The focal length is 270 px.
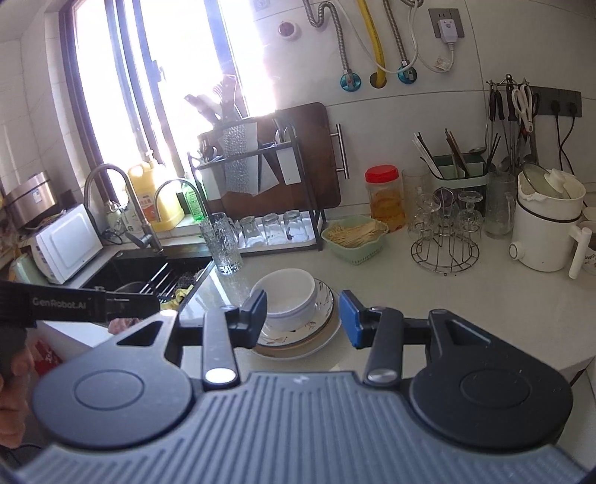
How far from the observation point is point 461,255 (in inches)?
21.82

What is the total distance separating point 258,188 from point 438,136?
1.684ft

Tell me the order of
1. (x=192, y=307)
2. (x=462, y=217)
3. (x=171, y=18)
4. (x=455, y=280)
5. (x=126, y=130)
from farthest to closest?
(x=126, y=130), (x=171, y=18), (x=192, y=307), (x=462, y=217), (x=455, y=280)

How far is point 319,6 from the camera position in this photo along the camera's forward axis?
0.528 metres

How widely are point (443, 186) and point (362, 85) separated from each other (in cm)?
33.8

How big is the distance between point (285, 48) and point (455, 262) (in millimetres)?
691

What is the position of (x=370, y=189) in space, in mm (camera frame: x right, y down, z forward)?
(179, -101, 698)

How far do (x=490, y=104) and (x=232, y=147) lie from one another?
67.8 centimetres

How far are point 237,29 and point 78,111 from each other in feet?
3.257

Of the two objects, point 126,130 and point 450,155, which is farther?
point 126,130

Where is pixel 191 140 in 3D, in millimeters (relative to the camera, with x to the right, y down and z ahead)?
(-300, -238, 679)

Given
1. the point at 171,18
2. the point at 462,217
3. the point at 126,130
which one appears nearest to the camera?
the point at 462,217

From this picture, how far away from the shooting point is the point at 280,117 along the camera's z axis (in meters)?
0.639

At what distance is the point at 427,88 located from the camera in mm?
610

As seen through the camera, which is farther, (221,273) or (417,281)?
(221,273)

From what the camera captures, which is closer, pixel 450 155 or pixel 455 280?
pixel 455 280

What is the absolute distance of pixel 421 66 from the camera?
583mm

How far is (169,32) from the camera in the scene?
724mm

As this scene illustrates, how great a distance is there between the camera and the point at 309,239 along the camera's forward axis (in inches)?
29.63

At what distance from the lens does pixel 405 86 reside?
623 mm

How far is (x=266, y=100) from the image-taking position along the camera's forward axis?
724 millimetres

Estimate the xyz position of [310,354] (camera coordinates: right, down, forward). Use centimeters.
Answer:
(1.5, 21.7, 43.8)

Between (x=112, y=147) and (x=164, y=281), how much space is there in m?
0.744
